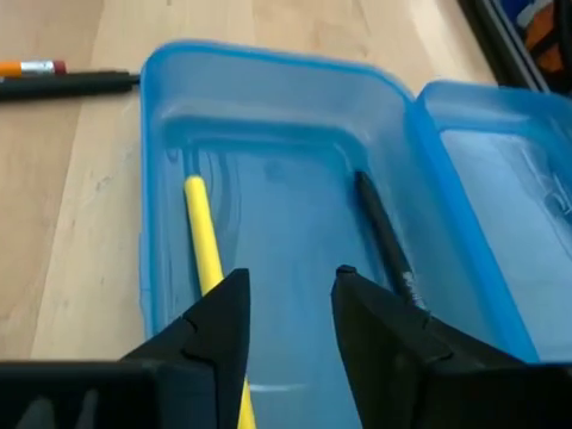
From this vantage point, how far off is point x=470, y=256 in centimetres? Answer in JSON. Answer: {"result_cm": 19.1}
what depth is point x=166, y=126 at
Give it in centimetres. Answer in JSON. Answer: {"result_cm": 19.0}
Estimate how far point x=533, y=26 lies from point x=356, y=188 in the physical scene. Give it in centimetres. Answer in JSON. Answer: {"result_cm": 241.9}
